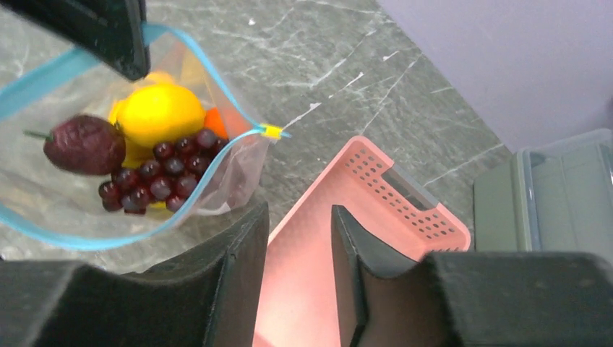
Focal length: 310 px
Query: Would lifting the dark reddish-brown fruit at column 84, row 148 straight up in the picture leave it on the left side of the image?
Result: yes
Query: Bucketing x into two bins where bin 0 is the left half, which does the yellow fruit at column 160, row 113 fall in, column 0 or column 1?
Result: column 0
